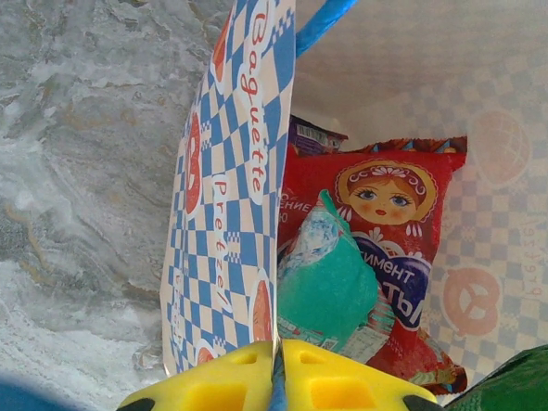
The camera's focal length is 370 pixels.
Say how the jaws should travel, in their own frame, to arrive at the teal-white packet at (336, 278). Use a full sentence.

Shift 35 mm to the right, 48 mm down and 108 mm forward.

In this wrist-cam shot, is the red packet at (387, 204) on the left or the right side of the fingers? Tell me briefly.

I'd say right.

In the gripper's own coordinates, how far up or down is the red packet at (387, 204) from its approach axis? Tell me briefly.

The gripper should go 23 mm down.

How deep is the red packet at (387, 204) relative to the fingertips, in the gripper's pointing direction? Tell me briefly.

Roughly 160 mm ahead of the tips.

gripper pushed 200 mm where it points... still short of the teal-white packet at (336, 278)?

No

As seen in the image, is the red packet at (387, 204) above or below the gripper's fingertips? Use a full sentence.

The red packet at (387, 204) appears above the gripper's fingertips in the image.

